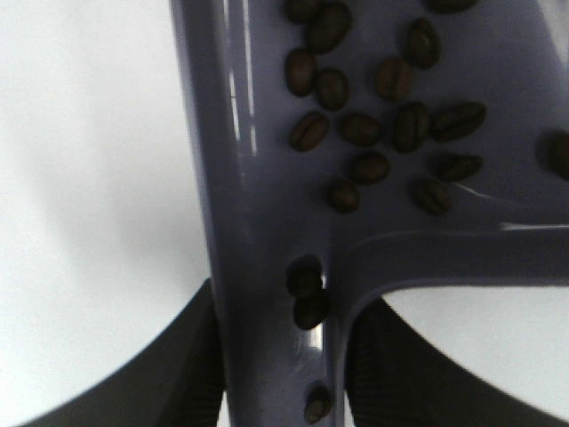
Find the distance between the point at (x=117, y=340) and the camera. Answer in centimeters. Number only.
15.6
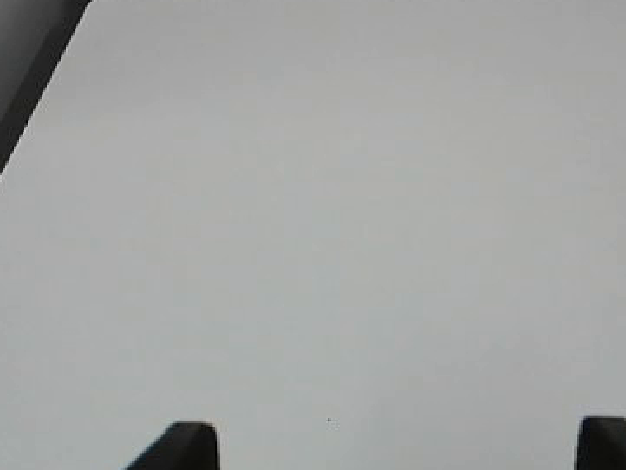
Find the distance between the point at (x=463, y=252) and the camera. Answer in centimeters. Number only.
49.1
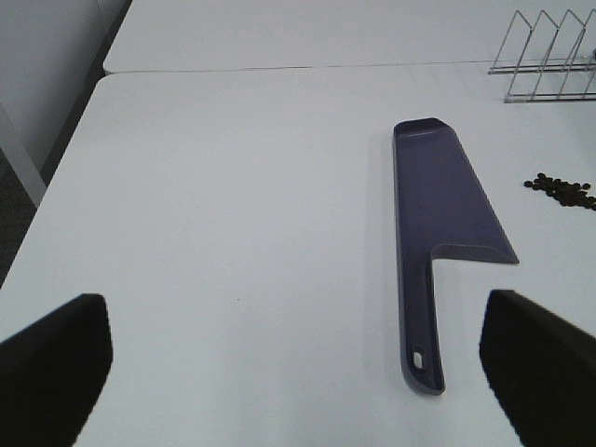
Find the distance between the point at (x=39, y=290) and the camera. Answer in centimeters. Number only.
43.2
